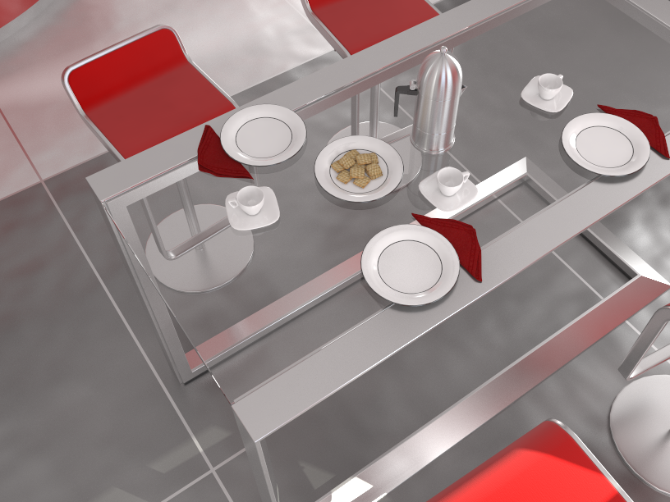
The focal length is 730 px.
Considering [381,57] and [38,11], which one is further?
[38,11]

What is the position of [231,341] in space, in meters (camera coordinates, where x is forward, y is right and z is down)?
(1.50, -0.21, 0.19)

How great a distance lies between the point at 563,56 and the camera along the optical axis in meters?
1.99

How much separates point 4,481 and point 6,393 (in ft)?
1.01

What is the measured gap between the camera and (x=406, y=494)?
2304mm

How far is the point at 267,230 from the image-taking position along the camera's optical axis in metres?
1.66

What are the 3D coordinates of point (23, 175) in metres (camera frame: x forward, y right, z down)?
(3.10, -1.32, -0.32)

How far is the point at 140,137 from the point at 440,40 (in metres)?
0.93

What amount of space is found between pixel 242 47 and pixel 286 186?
2040mm

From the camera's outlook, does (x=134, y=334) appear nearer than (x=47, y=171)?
Yes

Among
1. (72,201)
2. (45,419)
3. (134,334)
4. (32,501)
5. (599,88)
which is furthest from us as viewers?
(72,201)

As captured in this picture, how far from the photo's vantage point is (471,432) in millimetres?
2407

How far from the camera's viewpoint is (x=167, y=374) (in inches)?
101

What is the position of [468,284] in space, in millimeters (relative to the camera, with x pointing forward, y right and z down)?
(1567, 288, 72)

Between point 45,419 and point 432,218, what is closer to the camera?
point 432,218

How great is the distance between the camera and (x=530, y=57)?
1.99 m

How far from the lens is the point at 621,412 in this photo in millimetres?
2432

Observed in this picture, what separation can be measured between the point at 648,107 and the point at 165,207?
125 centimetres

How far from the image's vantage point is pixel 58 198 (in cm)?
302

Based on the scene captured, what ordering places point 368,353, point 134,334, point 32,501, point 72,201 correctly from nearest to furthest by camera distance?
point 368,353, point 32,501, point 134,334, point 72,201

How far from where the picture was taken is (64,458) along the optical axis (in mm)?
2393

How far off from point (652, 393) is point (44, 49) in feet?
10.2

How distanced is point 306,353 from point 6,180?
2.14 meters
